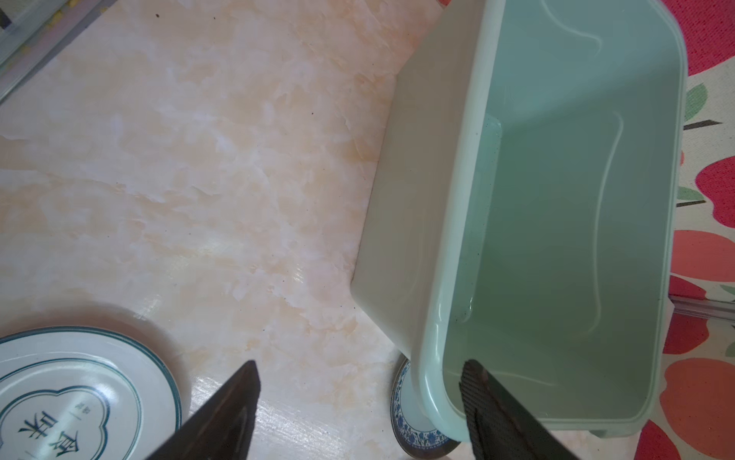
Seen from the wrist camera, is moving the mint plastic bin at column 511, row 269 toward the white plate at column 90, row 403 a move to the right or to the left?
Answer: Left
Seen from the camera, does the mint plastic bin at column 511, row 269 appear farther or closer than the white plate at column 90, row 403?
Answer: Farther
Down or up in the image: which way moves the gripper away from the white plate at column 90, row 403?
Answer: Up
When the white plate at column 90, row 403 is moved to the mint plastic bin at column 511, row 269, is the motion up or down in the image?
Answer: Up
